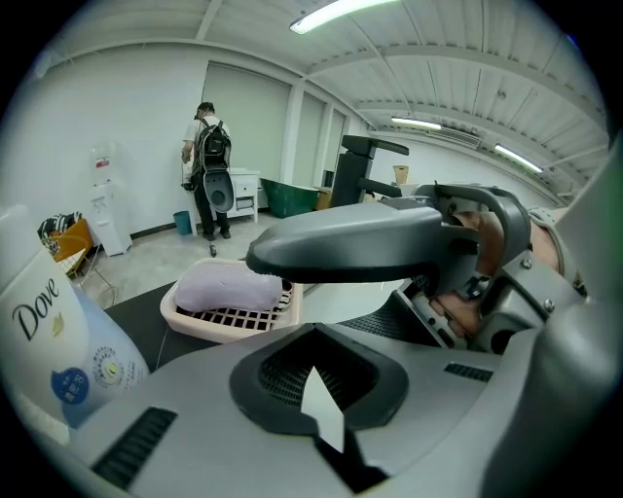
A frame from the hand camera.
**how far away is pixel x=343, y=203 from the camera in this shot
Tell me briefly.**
Measured from the camera, pixel x=343, y=203 is 23 centimeters away.

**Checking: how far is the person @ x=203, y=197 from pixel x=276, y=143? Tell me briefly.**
Measured point to point, the person @ x=203, y=197 and pixel x=276, y=143 are 187 centimeters apart.

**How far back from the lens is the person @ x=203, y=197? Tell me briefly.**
The person @ x=203, y=197 has a depth from the camera of 133 centimeters.

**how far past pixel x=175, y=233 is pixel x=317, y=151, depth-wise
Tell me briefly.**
Taking pixel x=175, y=233 as the reference, pixel x=317, y=151 is farther away by 148 centimeters.

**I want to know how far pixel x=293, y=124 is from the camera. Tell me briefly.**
Pixel x=293, y=124 has a depth from the camera of 226 centimeters.

